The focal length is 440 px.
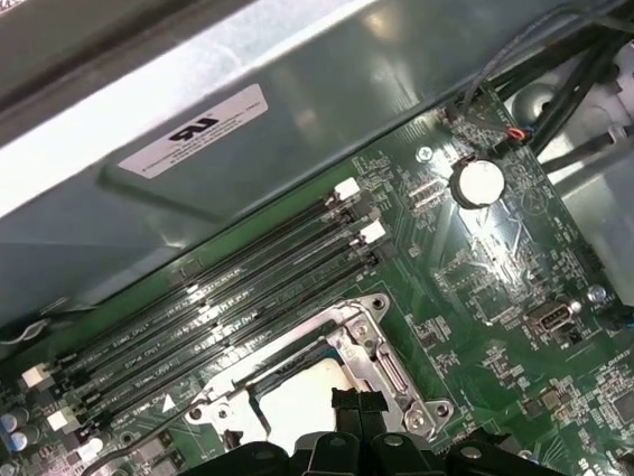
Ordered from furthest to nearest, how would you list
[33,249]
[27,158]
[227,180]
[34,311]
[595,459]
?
[595,459] → [34,311] → [227,180] → [33,249] → [27,158]

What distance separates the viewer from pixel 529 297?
199mm

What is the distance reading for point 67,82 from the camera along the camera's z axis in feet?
0.166

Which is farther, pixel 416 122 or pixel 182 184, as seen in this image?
pixel 416 122

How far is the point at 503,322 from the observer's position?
0.653 feet

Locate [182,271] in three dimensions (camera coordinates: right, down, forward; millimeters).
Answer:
(-60, 15, 201)

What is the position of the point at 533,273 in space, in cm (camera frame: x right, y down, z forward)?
(10.0, 1.6, 20.0)

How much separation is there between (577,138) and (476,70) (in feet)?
0.236

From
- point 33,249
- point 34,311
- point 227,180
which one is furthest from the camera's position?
point 34,311

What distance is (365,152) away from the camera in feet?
0.661

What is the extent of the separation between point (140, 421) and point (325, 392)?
0.278 feet

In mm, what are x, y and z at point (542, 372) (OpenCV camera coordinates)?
(104, 62, 198)

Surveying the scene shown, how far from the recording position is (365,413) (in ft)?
0.438

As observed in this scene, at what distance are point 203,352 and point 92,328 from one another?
0.167ft

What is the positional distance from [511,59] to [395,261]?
4.45 inches

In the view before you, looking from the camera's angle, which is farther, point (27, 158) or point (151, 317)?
point (151, 317)

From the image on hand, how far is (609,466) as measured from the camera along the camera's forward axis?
0.197m

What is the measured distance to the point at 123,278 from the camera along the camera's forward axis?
0.190 metres

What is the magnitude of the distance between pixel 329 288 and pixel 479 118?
0.104m

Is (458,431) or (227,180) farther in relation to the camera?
(458,431)

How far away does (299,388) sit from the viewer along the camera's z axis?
0.627 feet

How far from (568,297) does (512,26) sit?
118 millimetres

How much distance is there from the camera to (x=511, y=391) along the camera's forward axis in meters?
0.198
